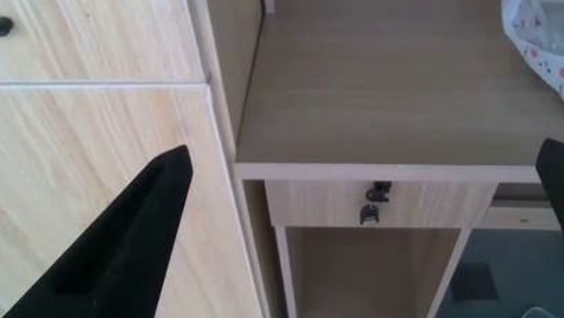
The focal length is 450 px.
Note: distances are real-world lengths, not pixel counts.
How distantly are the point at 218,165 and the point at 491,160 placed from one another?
0.323m

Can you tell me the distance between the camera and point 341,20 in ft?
2.395

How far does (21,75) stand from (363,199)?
401mm

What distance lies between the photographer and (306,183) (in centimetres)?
57.2

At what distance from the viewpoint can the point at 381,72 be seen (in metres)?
0.637

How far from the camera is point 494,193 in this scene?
568 millimetres

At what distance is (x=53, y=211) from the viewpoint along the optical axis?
0.622 meters

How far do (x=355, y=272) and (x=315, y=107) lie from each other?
1.965ft

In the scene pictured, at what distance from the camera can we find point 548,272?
1.129 metres

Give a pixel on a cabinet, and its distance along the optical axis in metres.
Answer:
(43, 197), 0.601 metres

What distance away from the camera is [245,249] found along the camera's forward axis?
67.2 centimetres

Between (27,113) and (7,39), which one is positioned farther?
(27,113)

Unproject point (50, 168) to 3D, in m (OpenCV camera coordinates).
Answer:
(-0.274, 0.013, 0.560)

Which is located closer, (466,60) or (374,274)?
(466,60)

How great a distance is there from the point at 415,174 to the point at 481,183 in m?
0.100

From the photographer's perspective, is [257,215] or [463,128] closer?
[463,128]

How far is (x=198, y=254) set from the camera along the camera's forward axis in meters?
0.685

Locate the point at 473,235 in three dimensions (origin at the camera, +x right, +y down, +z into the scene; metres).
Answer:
(0.537, 0.216, 1.215)
